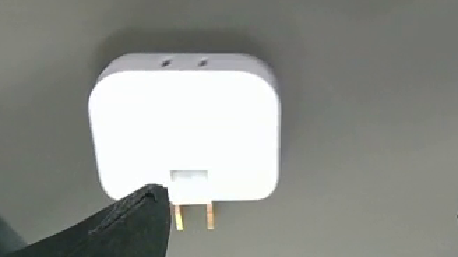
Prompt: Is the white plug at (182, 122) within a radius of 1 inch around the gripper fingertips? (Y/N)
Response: N

